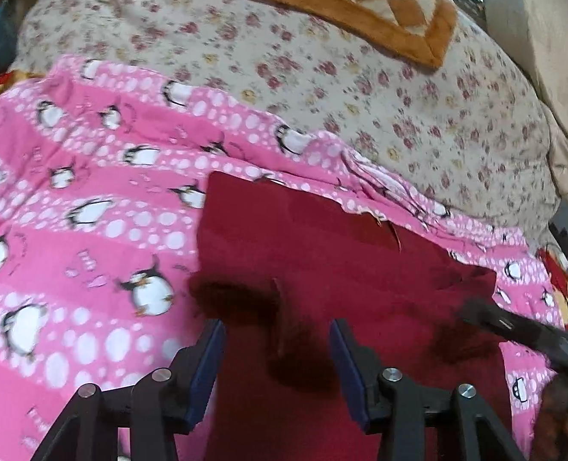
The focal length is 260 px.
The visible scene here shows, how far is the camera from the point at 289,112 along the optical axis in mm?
391

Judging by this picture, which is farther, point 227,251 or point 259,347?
point 227,251

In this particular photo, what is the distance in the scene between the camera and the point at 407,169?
0.429 m

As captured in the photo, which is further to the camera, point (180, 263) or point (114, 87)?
point (114, 87)

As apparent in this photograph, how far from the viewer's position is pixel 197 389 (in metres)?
0.071

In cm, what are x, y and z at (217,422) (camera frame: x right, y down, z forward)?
(-4.0, 11.4, 12.3)

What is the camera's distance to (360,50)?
0.384m

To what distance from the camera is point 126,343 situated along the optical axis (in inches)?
5.69

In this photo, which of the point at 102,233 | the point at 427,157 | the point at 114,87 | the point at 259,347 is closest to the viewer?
the point at 259,347

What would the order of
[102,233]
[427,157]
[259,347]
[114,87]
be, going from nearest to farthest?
[259,347] → [102,233] → [114,87] → [427,157]

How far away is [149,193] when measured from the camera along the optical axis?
0.270m

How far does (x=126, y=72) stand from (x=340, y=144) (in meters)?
0.367

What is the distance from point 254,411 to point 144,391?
0.099 metres

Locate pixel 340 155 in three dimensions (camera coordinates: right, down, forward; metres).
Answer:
(0.087, -0.117, 0.392)

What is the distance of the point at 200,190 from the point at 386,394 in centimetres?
29.5

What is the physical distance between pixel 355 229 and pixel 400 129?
0.247 metres

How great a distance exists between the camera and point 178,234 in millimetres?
238

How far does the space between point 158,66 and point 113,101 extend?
0.094 m

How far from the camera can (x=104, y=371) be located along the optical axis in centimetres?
12.3

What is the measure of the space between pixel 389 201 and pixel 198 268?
354mm

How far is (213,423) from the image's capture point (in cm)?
12.3

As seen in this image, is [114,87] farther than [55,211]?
Yes

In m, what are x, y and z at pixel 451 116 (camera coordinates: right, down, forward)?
(0.360, -0.255, 0.448)
